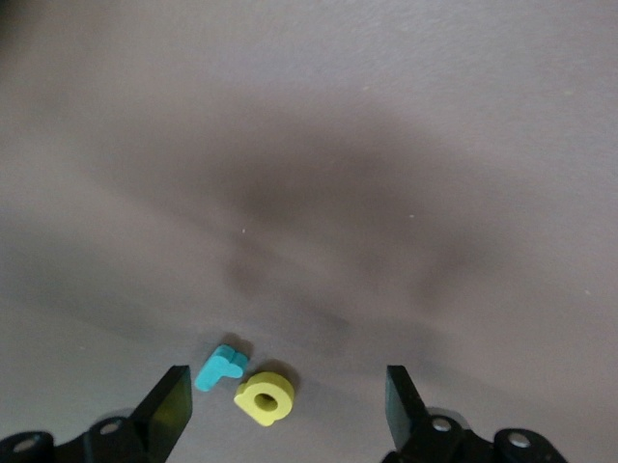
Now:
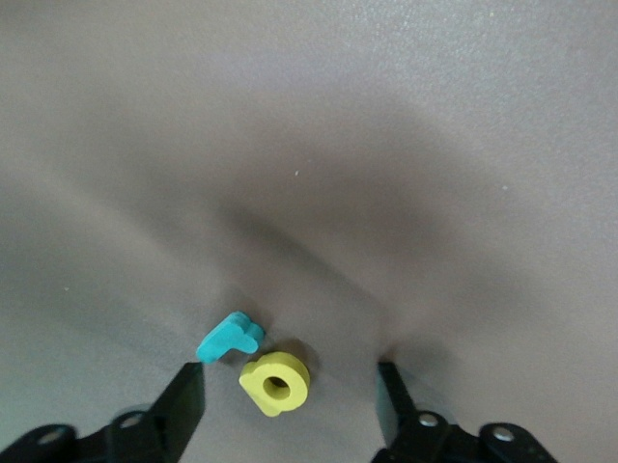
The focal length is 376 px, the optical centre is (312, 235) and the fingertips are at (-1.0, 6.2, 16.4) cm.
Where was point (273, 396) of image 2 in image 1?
[264, 409]
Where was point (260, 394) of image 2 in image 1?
[253, 408]
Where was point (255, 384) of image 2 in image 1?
[247, 401]
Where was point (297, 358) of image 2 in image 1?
[280, 374]
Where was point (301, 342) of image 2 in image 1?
[280, 362]
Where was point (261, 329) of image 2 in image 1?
[244, 356]
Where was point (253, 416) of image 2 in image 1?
[248, 428]
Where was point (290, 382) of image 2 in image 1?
[276, 396]
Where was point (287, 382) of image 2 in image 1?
[273, 396]
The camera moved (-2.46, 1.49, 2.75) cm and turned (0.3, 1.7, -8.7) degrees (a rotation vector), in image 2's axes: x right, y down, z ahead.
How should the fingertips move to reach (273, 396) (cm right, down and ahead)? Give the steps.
Match in image 1: (264, 409)
Lens distortion: small
Without the rotation = (264, 409) rotated by (-0.3, -1.7, 8.7) degrees = (226, 402)
Shift in x = 226 - 273 = -47 px
Pixels from centre = 226 - 312 = -86 px
Depth = (focal length * move right - pixels from centre * move ahead) / shift = (376 * (-2.46) - (-86) * 2.75) / (-47) = (-924.96 - (-236.5)) / (-47) = -688.46 / (-47) = 14.6 cm
Right of the camera = (x - centre x) * depth / focal length = (273 - 312) * 14.6 / 376 = -1.5 cm
Down from the camera = (y - centre y) * depth / focal length = (396 - 235) * 14.6 / 376 = 6.3 cm
From the fingertips = (right, down, depth) - fingertips = (-1.5, 6.3, 14.6) - (-1.0, 6.2, 16.4) = (-0.5, 0.1, -1.8) cm
Between the fingers? yes
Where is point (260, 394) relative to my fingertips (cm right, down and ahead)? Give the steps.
Match in image 1: (253, 408)
Lens distortion: small
Without the rotation = (253, 408) rotated by (-0.3, -1.7, 8.7) degrees = (215, 400)
Shift in x = 215 - 260 = -45 px
Pixels from centre = 215 - 312 = -97 px
Depth = (focal length * move right - pixels from centre * move ahead) / shift = (376 * (-2.46) - (-97) * 2.75) / (-45) = (-924.96 - (-266.75)) / (-45) = -658.21 / (-45) = 14.6 cm
Right of the camera = (x - centre x) * depth / focal length = (260 - 312) * 14.6 / 376 = -2.0 cm
Down from the camera = (y - centre y) * depth / focal length = (394 - 235) * 14.6 / 376 = 6.2 cm
From the fingertips = (right, down, depth) - fingertips = (-2.0, 6.2, 14.6) - (-1.0, 6.2, 16.4) = (-1.0, 0.0, -1.8) cm
Between the fingers? yes
